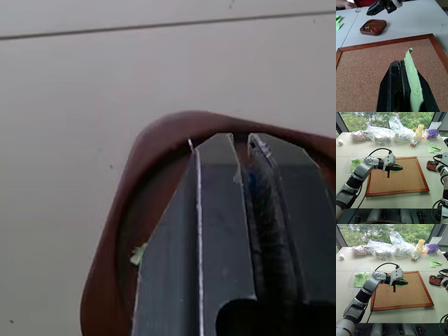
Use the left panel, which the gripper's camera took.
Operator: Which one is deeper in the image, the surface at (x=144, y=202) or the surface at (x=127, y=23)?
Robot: The surface at (x=127, y=23)
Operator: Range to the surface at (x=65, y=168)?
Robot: 0.174 m
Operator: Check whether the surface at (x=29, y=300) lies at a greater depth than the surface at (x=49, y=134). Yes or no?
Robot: No
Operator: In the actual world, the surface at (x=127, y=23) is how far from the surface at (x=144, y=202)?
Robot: 0.088 m
